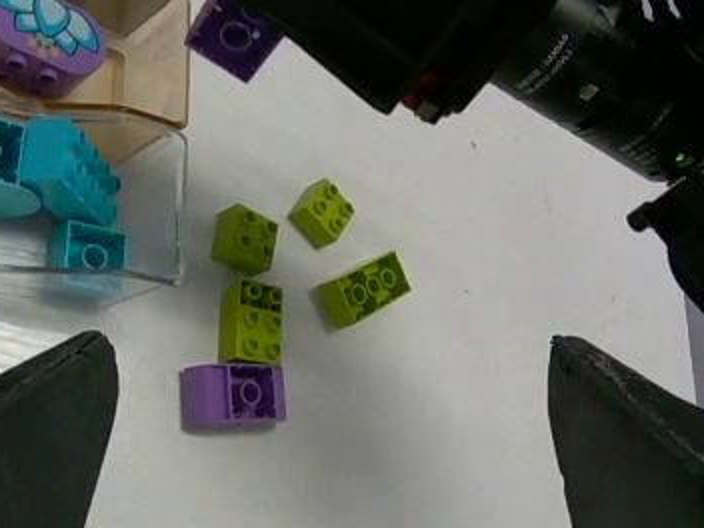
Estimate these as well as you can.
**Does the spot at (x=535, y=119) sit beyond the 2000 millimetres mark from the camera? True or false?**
False

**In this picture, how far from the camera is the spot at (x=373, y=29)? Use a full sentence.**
The camera sees the spot at (x=373, y=29) at a depth of 306 millimetres.

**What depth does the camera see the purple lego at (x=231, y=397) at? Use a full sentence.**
From the lens, the purple lego at (x=231, y=397) is about 422 millimetres away.

